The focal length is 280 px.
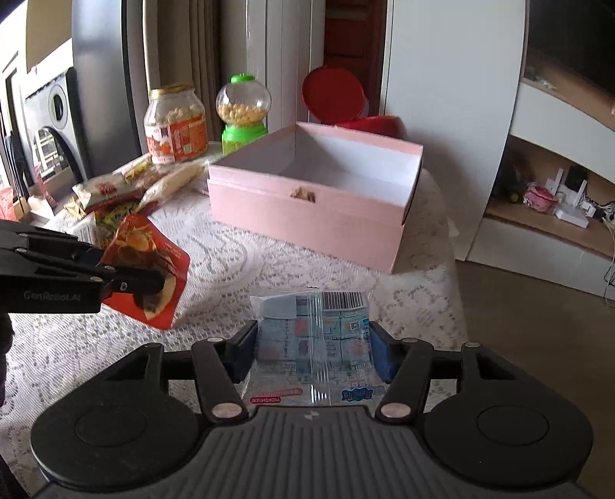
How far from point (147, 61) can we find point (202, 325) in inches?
27.79

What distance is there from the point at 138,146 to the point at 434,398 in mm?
901

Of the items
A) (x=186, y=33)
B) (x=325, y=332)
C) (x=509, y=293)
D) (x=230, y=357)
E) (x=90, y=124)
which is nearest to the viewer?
(x=230, y=357)

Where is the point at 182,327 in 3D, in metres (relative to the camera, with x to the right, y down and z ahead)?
(-0.099, 0.052, 0.200)

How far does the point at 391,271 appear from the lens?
248mm

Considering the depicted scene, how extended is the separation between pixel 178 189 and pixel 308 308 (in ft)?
1.000

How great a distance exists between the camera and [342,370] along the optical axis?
0.123 meters

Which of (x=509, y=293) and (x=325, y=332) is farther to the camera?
(x=509, y=293)

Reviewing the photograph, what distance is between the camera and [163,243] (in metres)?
0.191

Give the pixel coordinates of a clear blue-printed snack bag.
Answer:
[313, 330]

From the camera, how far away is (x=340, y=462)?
42 mm

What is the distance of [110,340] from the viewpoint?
0.181 meters

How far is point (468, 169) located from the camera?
85.8 cm

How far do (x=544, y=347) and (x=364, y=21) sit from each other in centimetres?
145.8

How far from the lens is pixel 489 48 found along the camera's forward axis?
1.860 ft

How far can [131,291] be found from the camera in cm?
16.0

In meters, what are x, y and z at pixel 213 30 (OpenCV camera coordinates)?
(-0.298, -0.699, 0.633)

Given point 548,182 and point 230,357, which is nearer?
point 230,357
